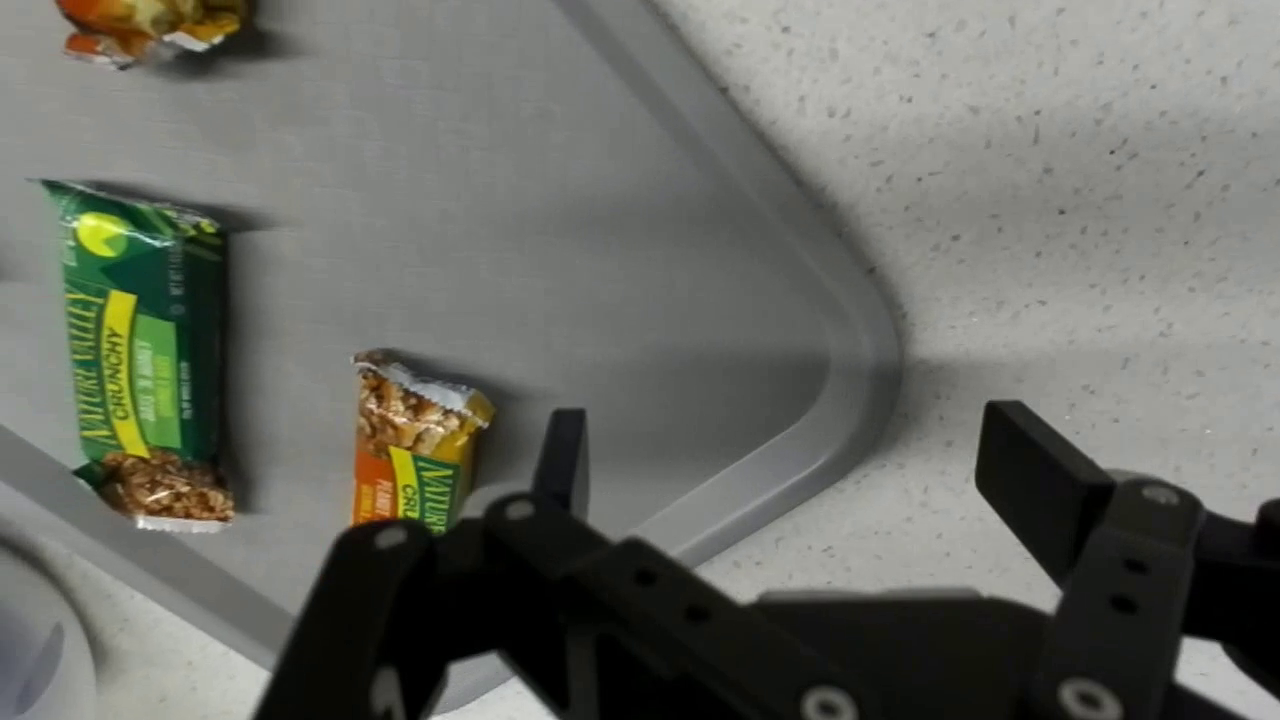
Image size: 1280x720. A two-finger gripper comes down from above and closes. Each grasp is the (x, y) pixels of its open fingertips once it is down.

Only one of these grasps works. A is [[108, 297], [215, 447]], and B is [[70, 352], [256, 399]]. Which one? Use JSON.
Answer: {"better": "B", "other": "too_narrow"}

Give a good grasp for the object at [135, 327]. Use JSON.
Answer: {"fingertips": [[35, 339], [289, 404]]}

